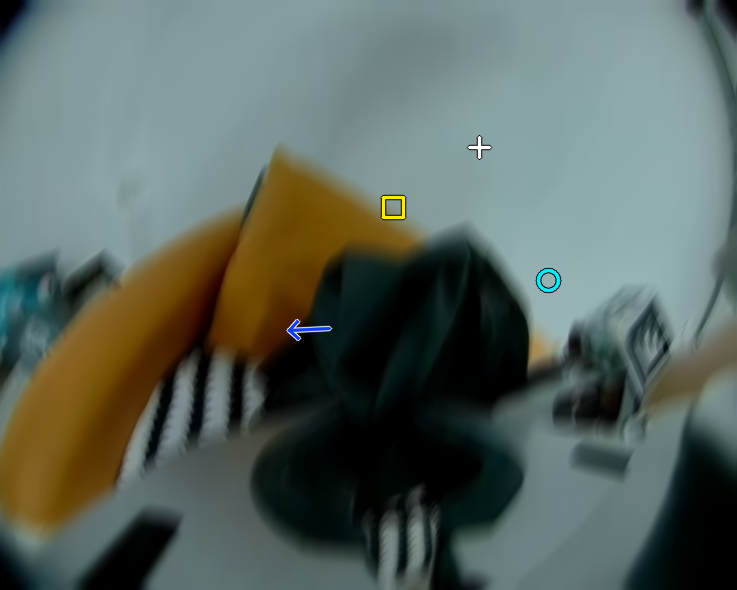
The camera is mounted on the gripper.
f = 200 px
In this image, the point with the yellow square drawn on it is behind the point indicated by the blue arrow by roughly 0.13 m.
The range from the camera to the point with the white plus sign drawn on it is 0.36 m.
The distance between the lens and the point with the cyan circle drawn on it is 0.49 m.
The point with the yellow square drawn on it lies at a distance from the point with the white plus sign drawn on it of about 0.25 m.
